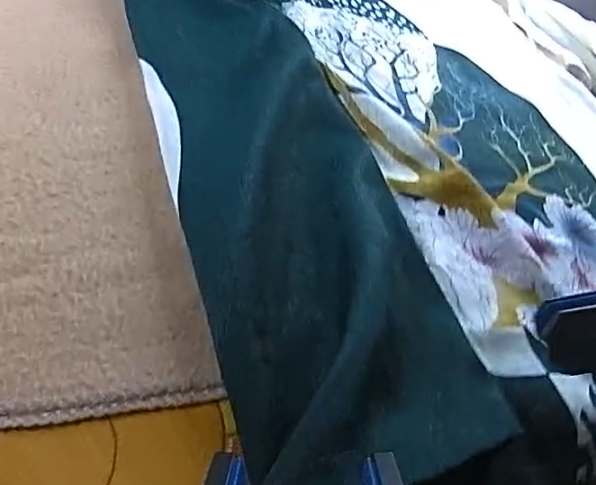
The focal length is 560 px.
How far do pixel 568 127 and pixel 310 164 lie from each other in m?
0.239

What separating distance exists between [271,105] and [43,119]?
0.310 feet

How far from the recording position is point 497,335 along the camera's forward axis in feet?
0.625

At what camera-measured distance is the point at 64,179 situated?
0.596 ft

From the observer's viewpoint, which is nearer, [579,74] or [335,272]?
[335,272]

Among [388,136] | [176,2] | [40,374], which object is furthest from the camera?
[176,2]

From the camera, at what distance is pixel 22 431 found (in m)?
0.124

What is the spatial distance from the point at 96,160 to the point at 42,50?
86mm

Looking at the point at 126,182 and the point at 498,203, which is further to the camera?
the point at 498,203

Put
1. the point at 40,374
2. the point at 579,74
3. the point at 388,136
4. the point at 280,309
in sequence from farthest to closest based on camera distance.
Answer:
1. the point at 579,74
2. the point at 388,136
3. the point at 280,309
4. the point at 40,374

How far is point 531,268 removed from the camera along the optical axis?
0.218 m

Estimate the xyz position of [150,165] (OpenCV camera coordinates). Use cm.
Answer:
(-5.4, -2.9, 19.8)

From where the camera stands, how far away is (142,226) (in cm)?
17.8

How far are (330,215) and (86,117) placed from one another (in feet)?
0.342

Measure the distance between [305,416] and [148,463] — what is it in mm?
43

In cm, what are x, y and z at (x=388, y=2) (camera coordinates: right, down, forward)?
(6.6, -18.1, 38.3)

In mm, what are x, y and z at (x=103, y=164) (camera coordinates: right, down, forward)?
(-70, -30, 192)

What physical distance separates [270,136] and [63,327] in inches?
4.37

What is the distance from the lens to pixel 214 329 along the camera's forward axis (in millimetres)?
156

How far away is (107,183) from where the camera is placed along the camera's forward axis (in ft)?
0.611

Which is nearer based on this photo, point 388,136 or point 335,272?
point 335,272

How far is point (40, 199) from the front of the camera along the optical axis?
0.173 m

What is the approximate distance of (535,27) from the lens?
1.584ft
